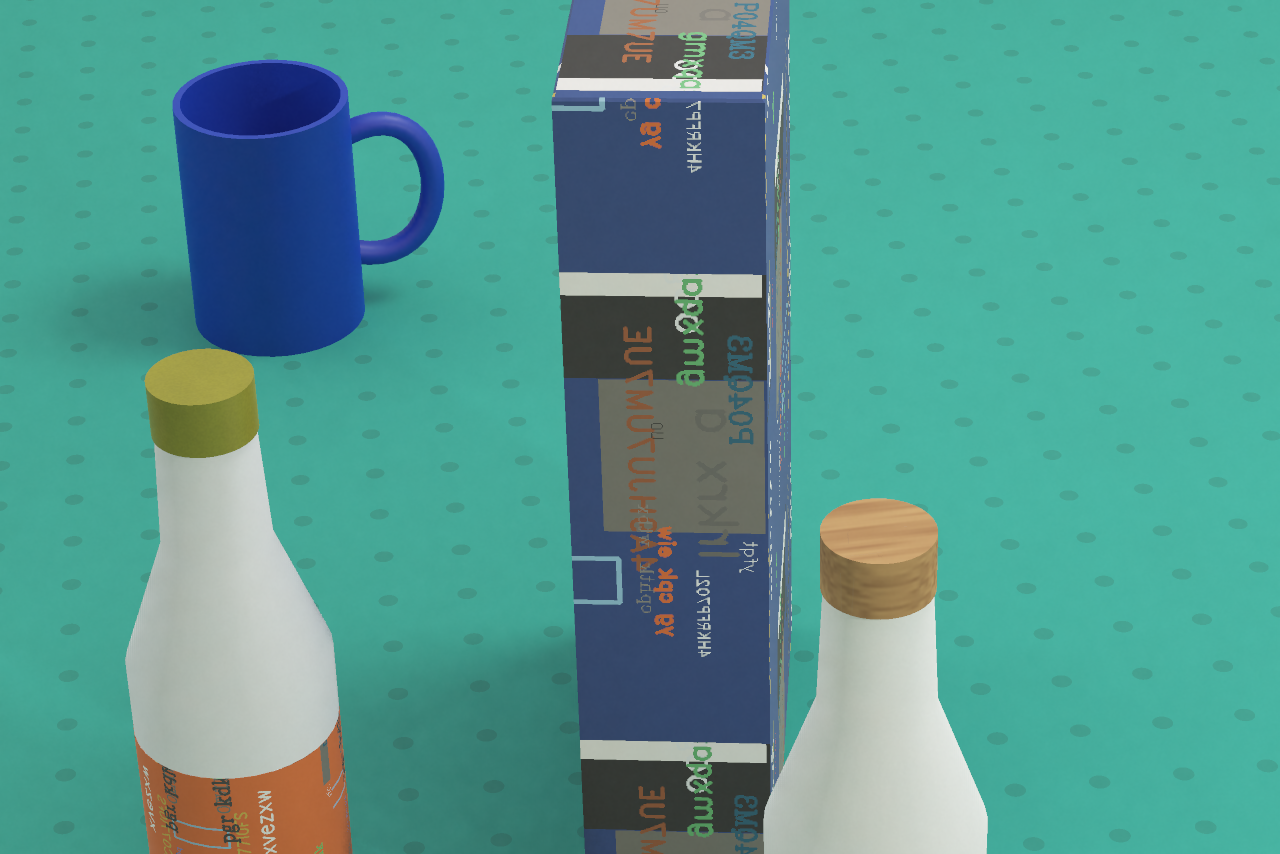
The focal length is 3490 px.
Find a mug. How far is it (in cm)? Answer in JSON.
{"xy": [284, 204], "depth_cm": 138.3}
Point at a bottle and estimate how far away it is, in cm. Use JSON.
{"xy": [229, 640], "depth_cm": 97.9}
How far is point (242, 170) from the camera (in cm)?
137.3
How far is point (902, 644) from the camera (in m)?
0.888
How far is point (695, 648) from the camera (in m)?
1.033
